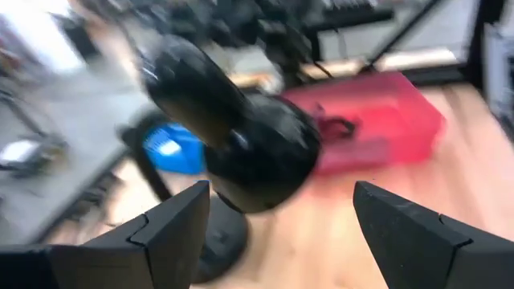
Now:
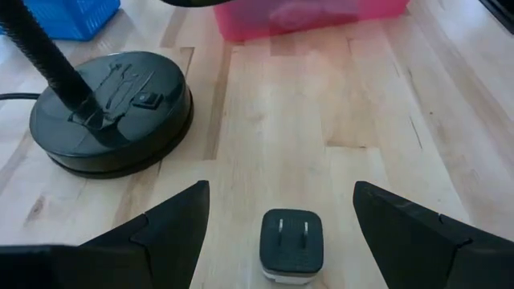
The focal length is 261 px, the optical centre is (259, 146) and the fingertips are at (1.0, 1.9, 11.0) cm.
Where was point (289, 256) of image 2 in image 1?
out of view
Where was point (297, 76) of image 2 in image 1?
[327, 217]
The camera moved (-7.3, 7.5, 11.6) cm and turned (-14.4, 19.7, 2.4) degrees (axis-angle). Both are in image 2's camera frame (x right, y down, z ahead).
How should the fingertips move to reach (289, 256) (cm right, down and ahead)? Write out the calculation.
In image 1: out of view, so can't triangulate
Depth ≈ 13.2 cm
Right of the camera = (x - centre x) · depth / focal length = (289 - 259) · 13.2 / 261 = 1.5 cm
Down from the camera = (y - centre y) · depth / focal length = (256 - 146) · 13.2 / 261 = 5.6 cm
Offset = (right, down, depth) - fingertips = (1.5, 5.6, 13.2) - (1.0, 1.9, 11.0) = (0.5, 3.7, 2.2) cm
Would the fingertips close on that exact spot? no
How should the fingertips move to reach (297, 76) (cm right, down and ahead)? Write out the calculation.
In image 1: (327, 217)
Lens distortion: small
Corrected for the turn = (327, 217) rotated by (14.4, -19.7, -2.4) degrees = (236, 147)
Disparity in y = 147 - 76 = 71 px
Pixels from centre = 147 - 146 = 1 px
Depth = (focal length · move down - pixels from centre · move ahead) / disparity = (261 · 7.5 - 1 · 11.6) / 71 = (1957.5 - 11.6) / 71 = 1945.9 / 71 = 27.4 cm
Right of the camera = (x - centre x) · depth / focal length = (297 - 259) · 27.4 / 261 = 4.0 cm
Down from the camera = (y - centre y) · depth / focal length = (76 - 146) · 27.4 / 261 = -7.3 cm
Offset = (right, down, depth) - fingertips = (4.0, -7.3, 27.4) - (1.0, 1.9, 11.0) = (3.0, -9.2, 16.4) cm
Would the fingertips close on that exact spot? no
